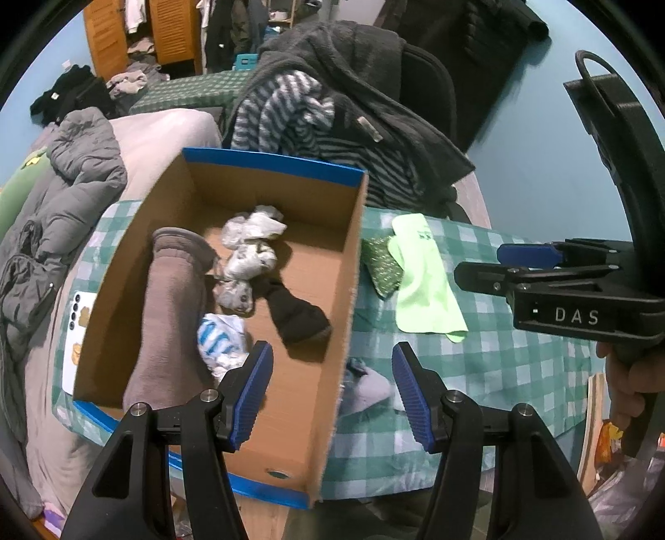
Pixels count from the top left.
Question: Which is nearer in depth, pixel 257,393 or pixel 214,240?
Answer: pixel 257,393

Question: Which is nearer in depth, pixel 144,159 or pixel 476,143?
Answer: pixel 144,159

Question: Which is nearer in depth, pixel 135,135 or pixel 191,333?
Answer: pixel 191,333

